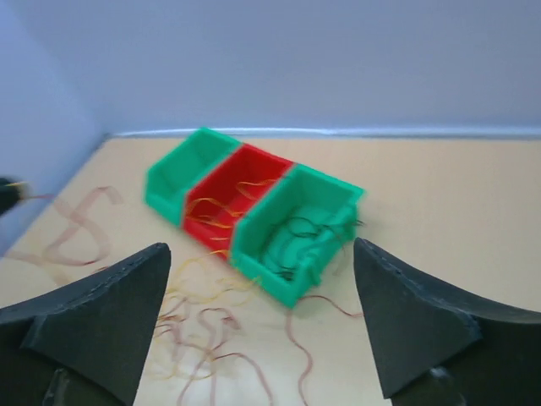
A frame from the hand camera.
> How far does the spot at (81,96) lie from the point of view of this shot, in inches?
33.0 in
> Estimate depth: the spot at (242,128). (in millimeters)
733 mm
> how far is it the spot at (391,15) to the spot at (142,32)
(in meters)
0.458 m
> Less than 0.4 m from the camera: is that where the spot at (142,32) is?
nope
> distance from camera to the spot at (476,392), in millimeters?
64 mm
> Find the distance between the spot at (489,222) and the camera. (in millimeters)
449 mm
